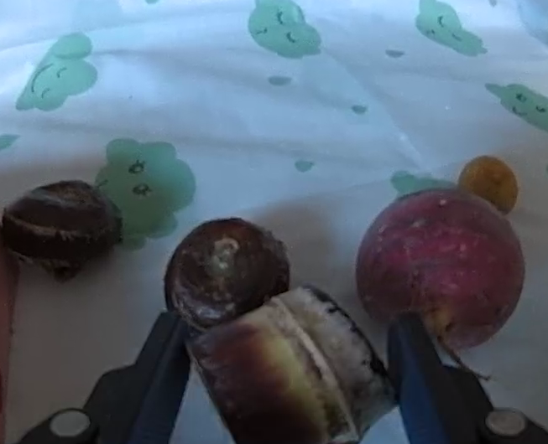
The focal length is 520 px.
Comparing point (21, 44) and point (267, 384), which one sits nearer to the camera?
point (267, 384)

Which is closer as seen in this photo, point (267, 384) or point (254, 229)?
point (267, 384)

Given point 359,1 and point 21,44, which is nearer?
point 21,44

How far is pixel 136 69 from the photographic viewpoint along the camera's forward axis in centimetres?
27.9

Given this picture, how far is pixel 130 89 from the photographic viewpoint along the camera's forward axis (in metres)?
0.269

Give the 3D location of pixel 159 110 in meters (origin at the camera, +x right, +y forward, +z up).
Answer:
(-0.059, 0.254, 0.057)

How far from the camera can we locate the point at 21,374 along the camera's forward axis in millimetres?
149

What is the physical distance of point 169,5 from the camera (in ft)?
1.017

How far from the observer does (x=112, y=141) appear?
234mm

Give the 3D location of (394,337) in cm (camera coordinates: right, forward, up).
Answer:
(2.6, 10.9, -2.6)

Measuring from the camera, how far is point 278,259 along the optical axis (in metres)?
0.159

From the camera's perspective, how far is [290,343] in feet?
0.329

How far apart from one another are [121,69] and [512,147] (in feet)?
0.720

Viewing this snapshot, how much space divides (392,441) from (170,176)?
0.458ft

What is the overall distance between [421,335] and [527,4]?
36.6 cm

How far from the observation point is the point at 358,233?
0.196 m

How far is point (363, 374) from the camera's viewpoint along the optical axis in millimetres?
99

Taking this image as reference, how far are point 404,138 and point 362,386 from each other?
0.539ft

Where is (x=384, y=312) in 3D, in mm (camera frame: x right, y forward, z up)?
(32, 144, -26)

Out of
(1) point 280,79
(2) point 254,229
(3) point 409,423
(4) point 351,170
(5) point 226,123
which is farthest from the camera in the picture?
(1) point 280,79

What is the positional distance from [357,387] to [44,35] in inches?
11.48

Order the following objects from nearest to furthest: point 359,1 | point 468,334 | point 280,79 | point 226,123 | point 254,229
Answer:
point 468,334 < point 254,229 < point 226,123 < point 280,79 < point 359,1

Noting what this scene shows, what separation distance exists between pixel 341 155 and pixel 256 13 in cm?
14.9
